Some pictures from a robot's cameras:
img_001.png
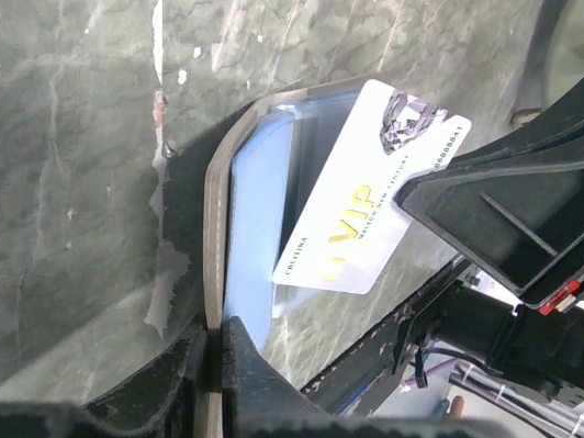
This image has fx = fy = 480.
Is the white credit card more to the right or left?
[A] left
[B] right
[B] right
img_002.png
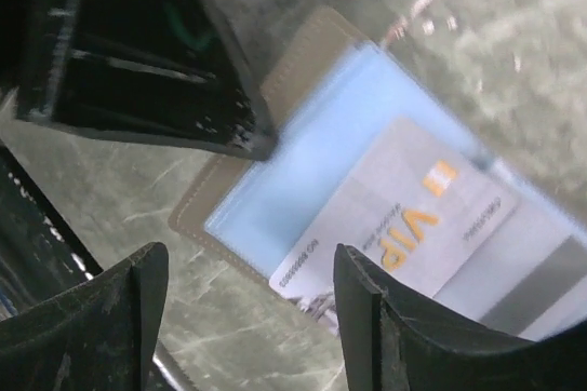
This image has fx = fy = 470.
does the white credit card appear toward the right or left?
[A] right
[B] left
[A] right
